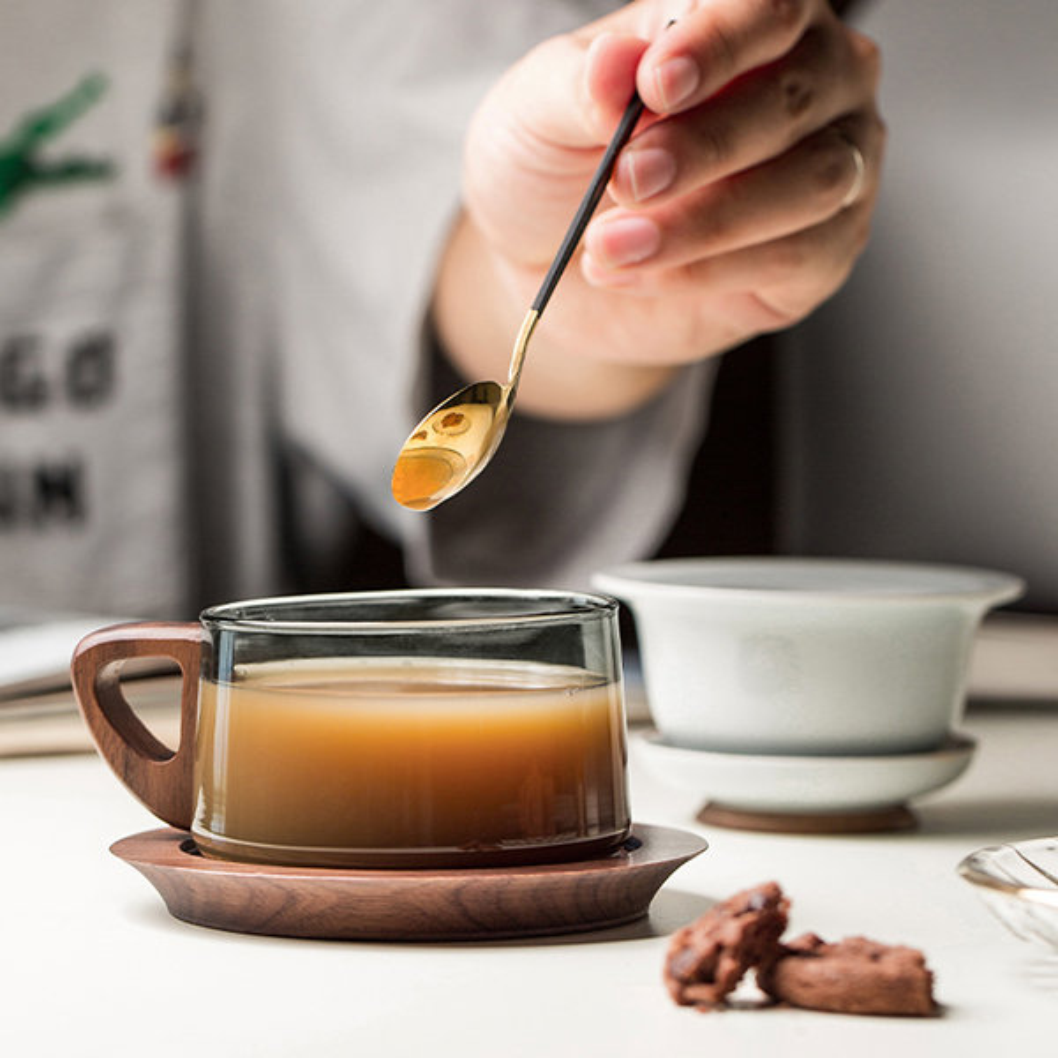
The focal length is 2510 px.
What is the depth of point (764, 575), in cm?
70.3
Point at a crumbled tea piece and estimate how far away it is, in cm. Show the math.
Position in the image: (725, 946)
Edge pixels: (672, 995), (782, 893)
Size in the image = √((782 - 672)² + (995 - 893)²) = 150 px
Real size ≈ 2.8 cm
Depth = focal length × real size / size in the image = 2510 × 2.8 / 150 = 46.9 cm
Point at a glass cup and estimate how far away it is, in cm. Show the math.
Position in the image: (379, 727)
Edge pixels: (89, 722), (623, 732)
Size in the image = √((623 - 89)² + (732 - 722)²) = 534 px
Real size ≈ 10.7 cm
Depth = focal length × real size / size in the image = 2510 × 10.7 / 534 = 50.3 cm
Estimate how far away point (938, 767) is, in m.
0.627
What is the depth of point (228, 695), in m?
0.510
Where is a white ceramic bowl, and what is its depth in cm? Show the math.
Position in the image: (806, 649)
Edge pixels: (640, 649), (968, 653)
Size in the image = √((968 - 640)² + (653 - 649)²) = 328 px
Real size ≈ 8.2 cm
Depth = focal length × real size / size in the image = 2510 × 8.2 / 328 = 62.8 cm
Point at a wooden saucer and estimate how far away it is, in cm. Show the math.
Position in the image: (408, 894)
Edge pixels: (127, 863), (704, 847)
Size in the image = √((704 - 127)² + (863 - 847)²) = 577 px
Real size ≈ 11.5 cm
Depth = focal length × real size / size in the image = 2510 × 11.5 / 577 = 50.0 cm
